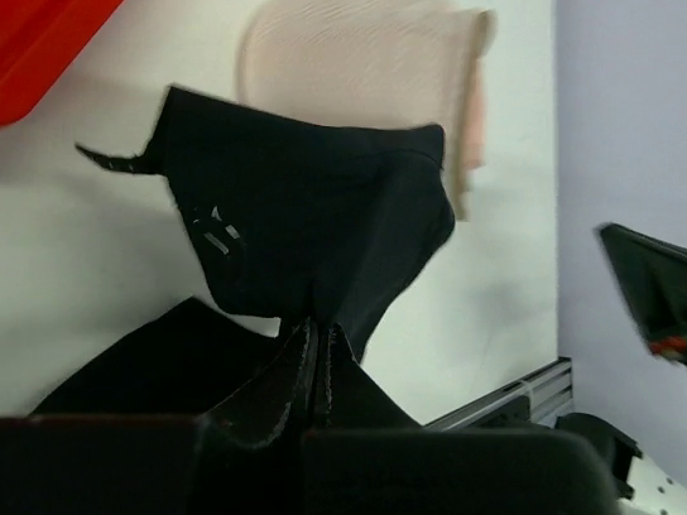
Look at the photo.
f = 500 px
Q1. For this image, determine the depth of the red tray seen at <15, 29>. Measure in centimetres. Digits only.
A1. 24.0

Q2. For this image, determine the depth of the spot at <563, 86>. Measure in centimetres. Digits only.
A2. 81.1

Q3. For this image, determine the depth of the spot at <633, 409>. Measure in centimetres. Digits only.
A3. 75.8

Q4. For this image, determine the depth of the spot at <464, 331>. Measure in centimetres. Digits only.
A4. 56.6

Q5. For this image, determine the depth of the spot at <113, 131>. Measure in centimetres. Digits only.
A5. 27.8

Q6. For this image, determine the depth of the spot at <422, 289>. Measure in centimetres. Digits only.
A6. 50.4

